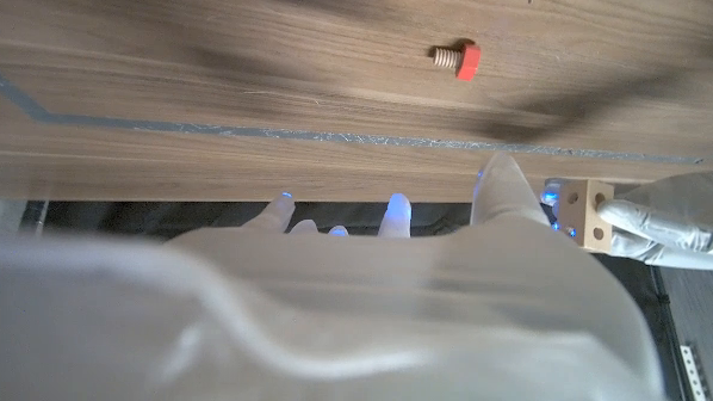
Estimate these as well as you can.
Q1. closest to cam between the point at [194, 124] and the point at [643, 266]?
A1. The point at [194, 124] is nearer the lens.

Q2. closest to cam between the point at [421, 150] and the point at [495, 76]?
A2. The point at [495, 76] is nearer the lens.

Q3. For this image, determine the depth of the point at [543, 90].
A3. About 0.278 meters.

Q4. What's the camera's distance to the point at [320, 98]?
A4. The point at [320, 98] sits about 0.260 meters away.

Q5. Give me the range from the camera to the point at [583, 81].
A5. I'd say 0.272 meters.

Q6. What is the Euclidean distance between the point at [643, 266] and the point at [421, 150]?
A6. They're about 0.980 meters apart.

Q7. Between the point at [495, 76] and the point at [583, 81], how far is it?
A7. Looks like 0.102 meters.

